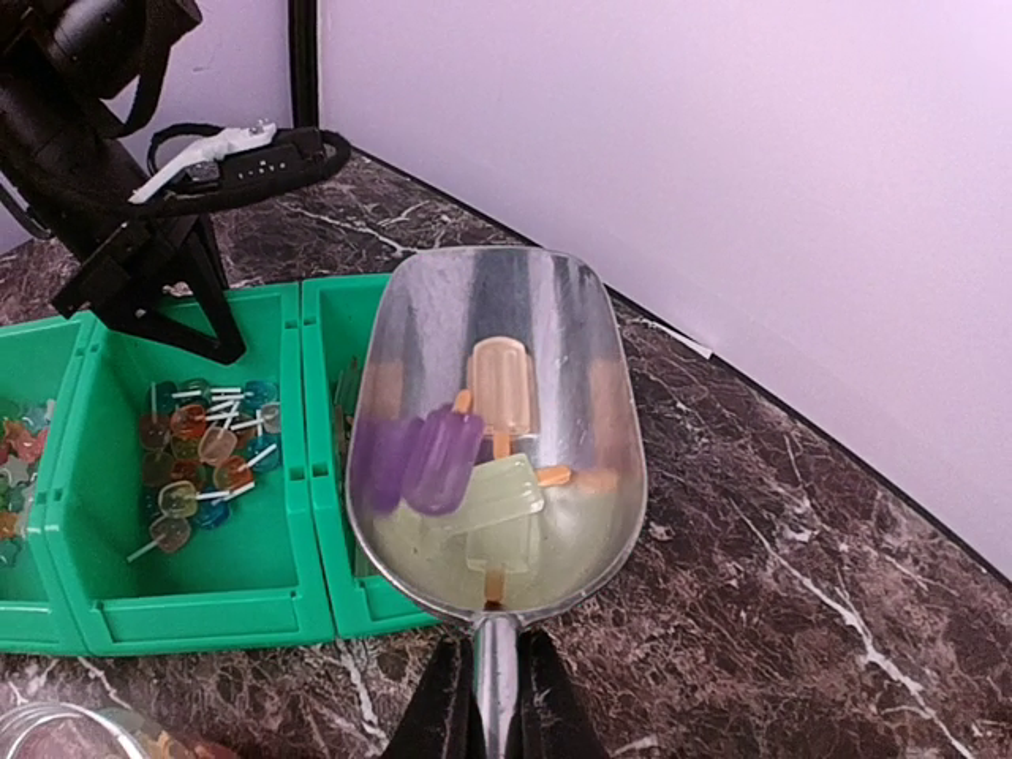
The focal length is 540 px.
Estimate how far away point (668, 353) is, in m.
0.424
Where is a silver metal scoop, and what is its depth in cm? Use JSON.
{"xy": [497, 375], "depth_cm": 12.7}
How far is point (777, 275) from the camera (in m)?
0.382
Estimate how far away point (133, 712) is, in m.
0.194
